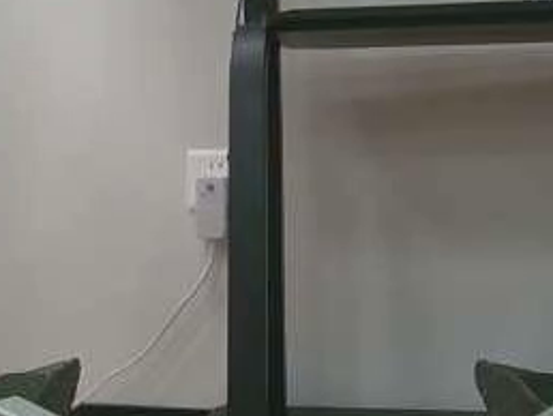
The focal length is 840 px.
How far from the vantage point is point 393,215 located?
45.21 inches

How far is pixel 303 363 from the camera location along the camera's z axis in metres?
1.19

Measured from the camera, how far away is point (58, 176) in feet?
3.97

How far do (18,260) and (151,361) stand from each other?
249mm

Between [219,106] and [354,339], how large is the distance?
0.38m

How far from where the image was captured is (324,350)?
1183 millimetres

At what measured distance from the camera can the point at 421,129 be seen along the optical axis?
112.8 centimetres

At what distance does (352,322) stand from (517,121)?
351mm

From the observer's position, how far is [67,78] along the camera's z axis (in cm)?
118.8

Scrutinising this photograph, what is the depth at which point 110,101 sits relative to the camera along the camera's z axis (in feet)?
3.88

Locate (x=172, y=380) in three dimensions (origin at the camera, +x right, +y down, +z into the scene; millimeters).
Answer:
(-152, 251, 1223)

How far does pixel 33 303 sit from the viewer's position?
4.070 feet

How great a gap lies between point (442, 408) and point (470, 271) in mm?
195

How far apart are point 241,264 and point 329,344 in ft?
1.15

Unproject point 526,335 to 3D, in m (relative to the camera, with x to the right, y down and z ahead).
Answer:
(0.333, 0.171, 1.143)

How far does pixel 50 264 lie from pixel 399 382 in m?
0.53

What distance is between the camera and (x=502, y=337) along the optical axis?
1.15 metres

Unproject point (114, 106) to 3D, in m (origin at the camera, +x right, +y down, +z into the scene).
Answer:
(-0.231, -0.145, 1.183)
